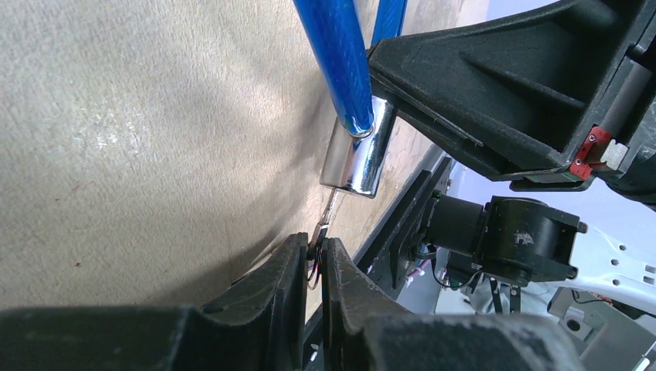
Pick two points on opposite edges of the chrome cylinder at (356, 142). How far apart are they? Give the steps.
Physical size ≈ 2.2 cm
Endpoints: (332, 136), (385, 150)
Apparent size = sqrt((385 - 332)^2 + (150 - 136)^2) = 55 px
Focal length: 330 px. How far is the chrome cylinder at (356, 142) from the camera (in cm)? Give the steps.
Distance from the camera = focal length * physical size / apparent size = 330 * 2.2 / 55 = 13.2 cm
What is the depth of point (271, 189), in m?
0.143
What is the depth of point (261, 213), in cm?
14.1
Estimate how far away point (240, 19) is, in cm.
10.5
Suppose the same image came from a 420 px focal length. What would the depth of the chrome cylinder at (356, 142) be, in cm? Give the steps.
Distance from the camera = focal length * physical size / apparent size = 420 * 2.2 / 55 = 16.8 cm
